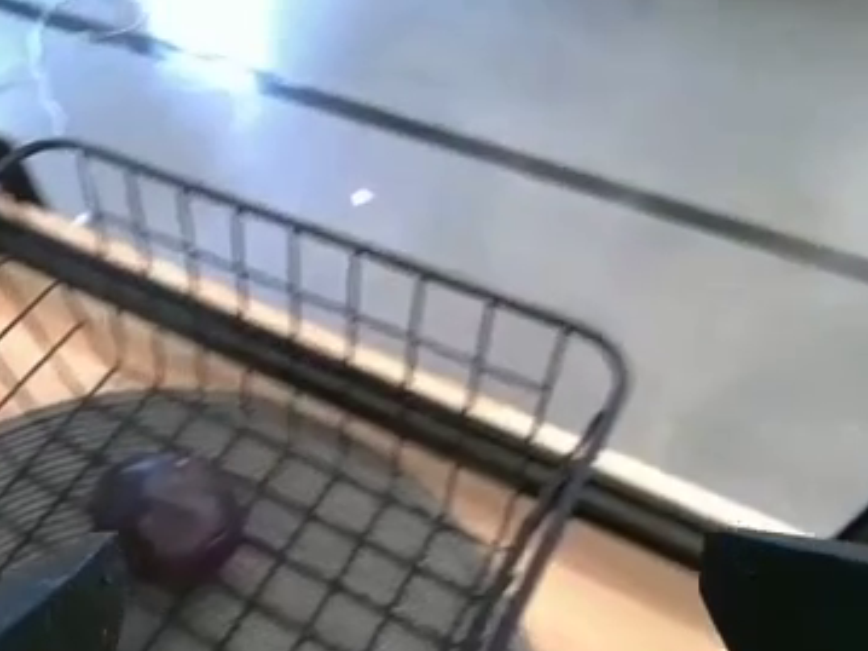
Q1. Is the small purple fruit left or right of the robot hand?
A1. Left

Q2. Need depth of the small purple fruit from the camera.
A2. About 12.9 inches

